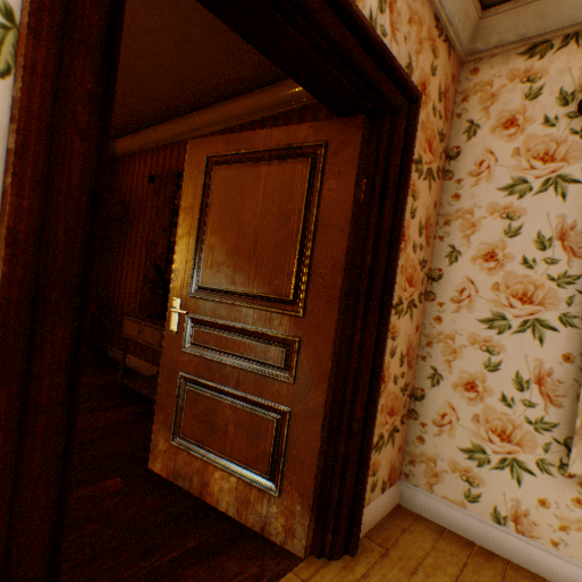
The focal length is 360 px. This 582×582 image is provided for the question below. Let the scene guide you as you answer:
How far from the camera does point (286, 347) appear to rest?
6.46 feet

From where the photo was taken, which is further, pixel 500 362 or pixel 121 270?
pixel 121 270

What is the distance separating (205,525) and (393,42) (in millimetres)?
2647

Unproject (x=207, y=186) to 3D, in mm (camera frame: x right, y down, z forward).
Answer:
(-544, -673, 2347)

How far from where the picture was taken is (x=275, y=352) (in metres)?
1.99

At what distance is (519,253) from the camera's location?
215 centimetres

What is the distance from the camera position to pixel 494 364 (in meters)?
2.18

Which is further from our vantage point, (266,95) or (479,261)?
(266,95)

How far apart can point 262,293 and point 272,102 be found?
227cm

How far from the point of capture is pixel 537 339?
206 cm

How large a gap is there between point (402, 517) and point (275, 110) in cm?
346

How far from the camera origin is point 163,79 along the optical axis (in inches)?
140

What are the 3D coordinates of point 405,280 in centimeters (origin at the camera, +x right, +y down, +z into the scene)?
(68, -6, 216)

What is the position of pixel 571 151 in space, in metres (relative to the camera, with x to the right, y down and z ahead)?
(1.54, -0.77, 2.04)

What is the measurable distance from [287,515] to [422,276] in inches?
63.7

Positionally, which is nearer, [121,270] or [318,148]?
[318,148]

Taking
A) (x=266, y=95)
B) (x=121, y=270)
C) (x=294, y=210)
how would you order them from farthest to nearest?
(x=121, y=270), (x=266, y=95), (x=294, y=210)

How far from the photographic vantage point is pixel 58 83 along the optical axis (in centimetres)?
71

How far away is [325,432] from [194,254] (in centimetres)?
135

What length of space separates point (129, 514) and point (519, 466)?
2203 mm

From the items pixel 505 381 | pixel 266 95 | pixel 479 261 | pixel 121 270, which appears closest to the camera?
pixel 505 381

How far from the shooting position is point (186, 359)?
2349 millimetres

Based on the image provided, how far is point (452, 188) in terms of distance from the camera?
242 cm
